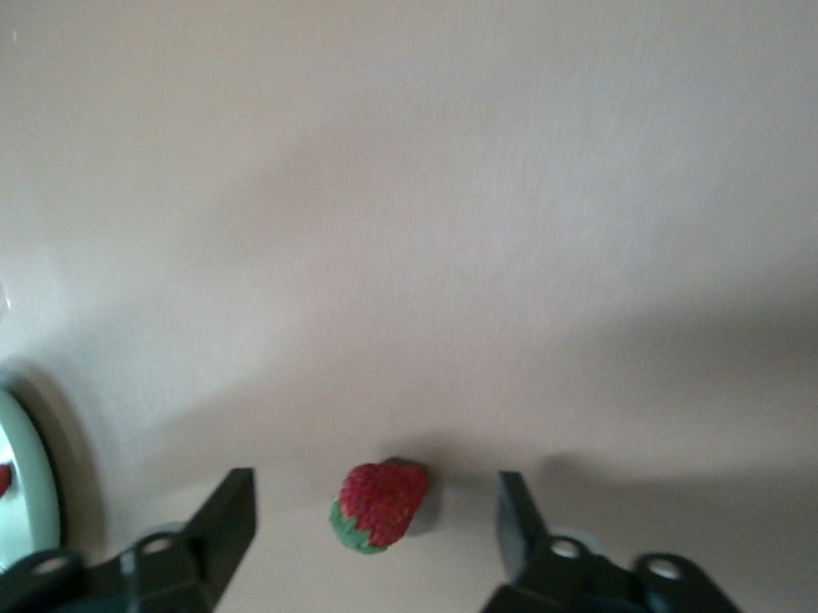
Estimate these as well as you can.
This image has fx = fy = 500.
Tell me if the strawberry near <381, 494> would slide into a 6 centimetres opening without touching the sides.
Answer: yes
